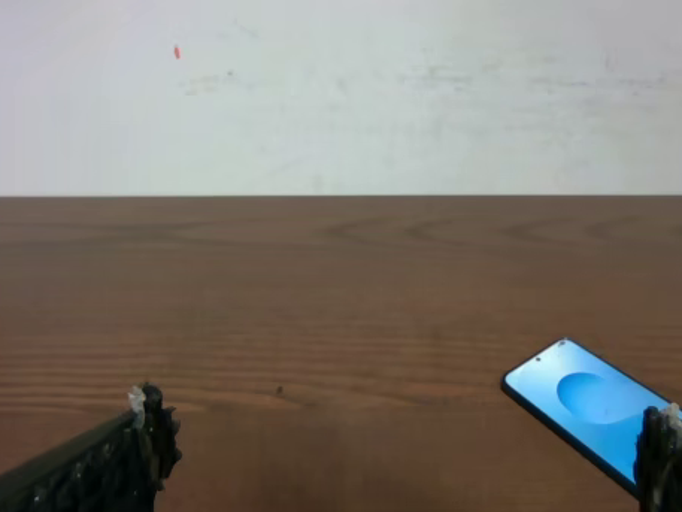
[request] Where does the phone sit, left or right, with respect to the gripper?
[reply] right
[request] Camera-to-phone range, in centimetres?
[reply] 31.7
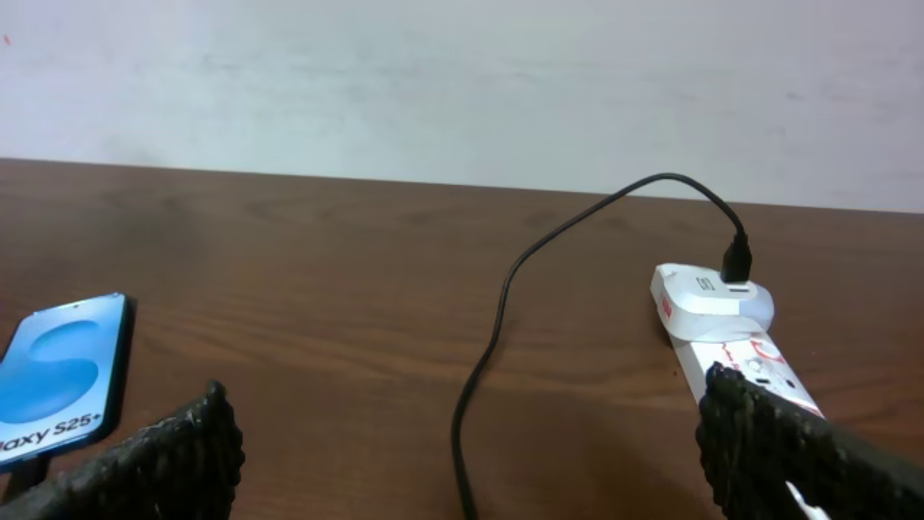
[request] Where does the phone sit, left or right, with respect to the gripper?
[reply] left
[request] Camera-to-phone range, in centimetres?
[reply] 32.8
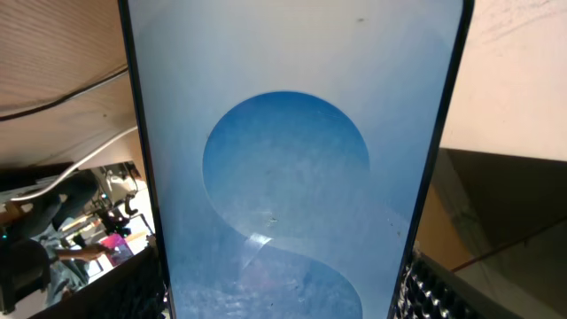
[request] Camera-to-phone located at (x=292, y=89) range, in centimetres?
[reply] 7.3
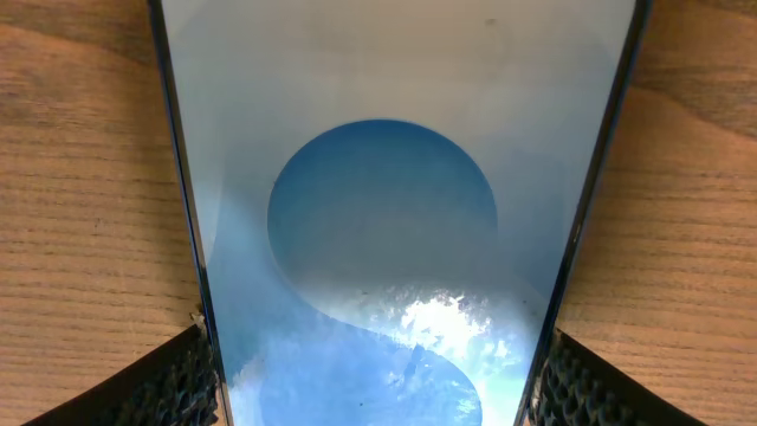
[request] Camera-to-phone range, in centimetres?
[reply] 6.6
